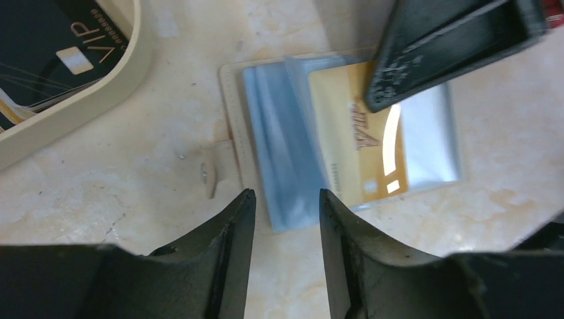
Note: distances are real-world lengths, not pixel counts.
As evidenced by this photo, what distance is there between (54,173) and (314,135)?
0.453ft

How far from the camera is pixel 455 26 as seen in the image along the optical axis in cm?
13.6

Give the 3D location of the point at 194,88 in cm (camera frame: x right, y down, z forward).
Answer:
(-5.1, -4.0, 16.0)

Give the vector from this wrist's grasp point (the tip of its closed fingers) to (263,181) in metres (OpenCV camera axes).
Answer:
(-0.013, -0.007, 0.017)

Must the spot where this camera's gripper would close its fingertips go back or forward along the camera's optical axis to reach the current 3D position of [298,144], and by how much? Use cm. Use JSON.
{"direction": "forward", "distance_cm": 1.9}

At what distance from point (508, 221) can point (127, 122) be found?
282mm

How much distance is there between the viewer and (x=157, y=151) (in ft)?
0.51

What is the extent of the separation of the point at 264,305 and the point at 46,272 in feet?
0.54

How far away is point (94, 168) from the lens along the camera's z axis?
148mm

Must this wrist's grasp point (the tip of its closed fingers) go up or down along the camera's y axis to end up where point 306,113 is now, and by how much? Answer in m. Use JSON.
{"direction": "up", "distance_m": 0.046}

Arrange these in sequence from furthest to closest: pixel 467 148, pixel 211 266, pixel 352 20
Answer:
pixel 467 148, pixel 352 20, pixel 211 266

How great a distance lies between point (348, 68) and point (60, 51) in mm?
140

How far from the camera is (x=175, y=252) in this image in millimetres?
71

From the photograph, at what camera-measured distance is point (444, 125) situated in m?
0.19

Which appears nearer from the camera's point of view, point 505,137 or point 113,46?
point 113,46

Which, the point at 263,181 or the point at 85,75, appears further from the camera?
the point at 263,181

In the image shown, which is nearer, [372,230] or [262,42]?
[372,230]

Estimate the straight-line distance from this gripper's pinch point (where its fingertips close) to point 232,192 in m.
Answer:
0.04

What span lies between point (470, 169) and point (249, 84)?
176 millimetres

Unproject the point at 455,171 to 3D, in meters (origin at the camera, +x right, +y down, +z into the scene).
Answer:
(0.118, 0.008, 0.199)

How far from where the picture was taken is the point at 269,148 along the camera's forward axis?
16.8 cm

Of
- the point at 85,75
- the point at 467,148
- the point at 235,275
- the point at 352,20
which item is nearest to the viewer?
the point at 235,275

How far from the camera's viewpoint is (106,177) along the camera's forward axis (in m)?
0.15

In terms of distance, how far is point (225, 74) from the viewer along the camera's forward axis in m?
0.16

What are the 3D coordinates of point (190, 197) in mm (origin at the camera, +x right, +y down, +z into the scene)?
(-54, 22, 162)

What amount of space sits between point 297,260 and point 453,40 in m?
0.15

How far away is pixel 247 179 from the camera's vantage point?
17.0cm
